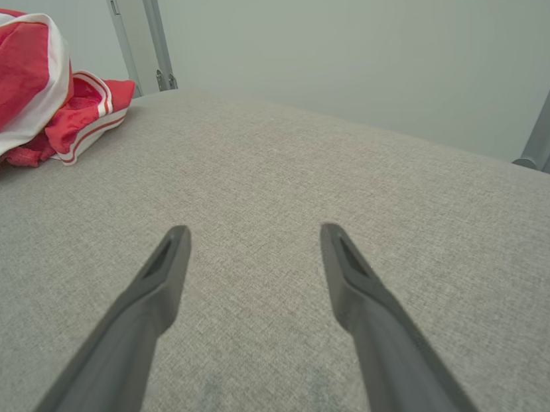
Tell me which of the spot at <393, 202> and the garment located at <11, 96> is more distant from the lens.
the garment located at <11, 96>
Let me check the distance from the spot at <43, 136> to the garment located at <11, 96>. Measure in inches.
2.2 inches
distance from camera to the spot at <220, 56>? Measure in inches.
34.5 inches
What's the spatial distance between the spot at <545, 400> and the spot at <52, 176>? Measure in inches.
15.4 inches
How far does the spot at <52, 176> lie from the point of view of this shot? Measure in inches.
12.2 inches
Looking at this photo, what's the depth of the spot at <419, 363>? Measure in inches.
2.6 inches
